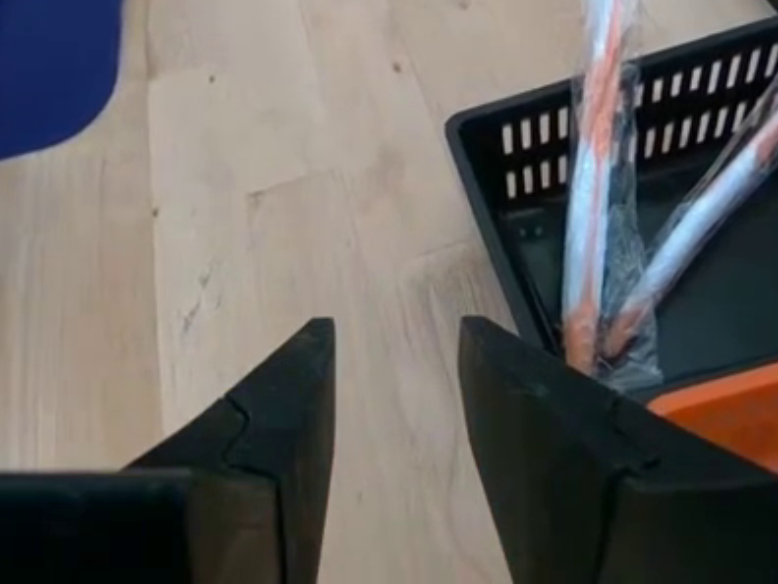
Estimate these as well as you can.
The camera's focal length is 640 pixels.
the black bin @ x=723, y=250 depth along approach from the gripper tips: 0.121 metres
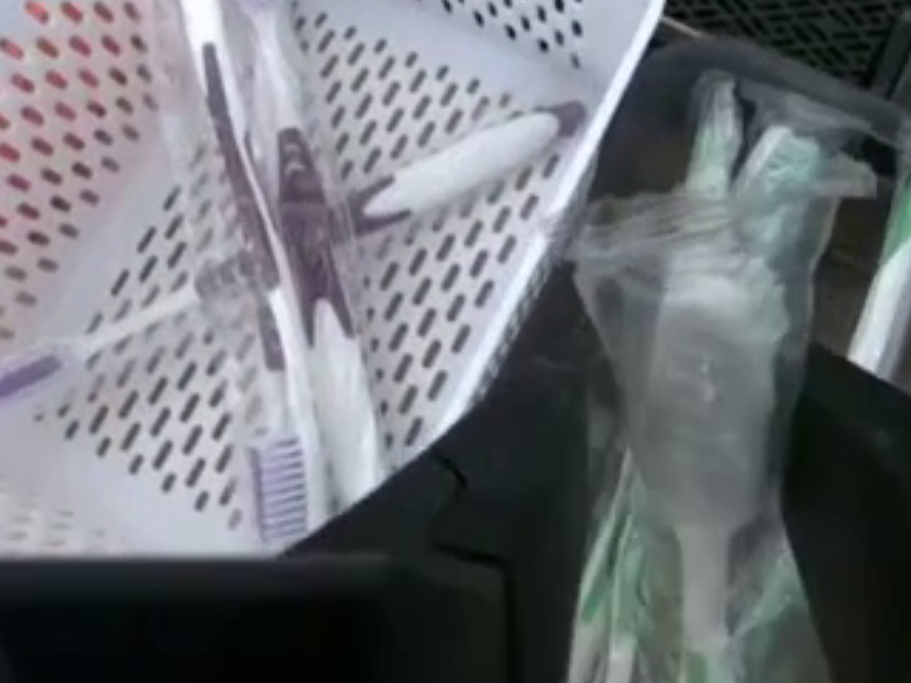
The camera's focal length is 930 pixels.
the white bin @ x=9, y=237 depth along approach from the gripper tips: 0.130 metres
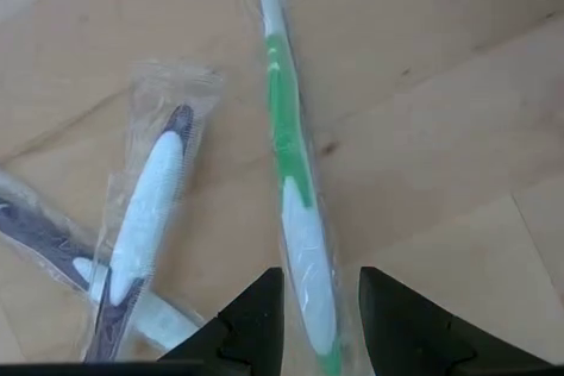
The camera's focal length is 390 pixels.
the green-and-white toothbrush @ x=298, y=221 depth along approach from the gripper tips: 0.024 metres
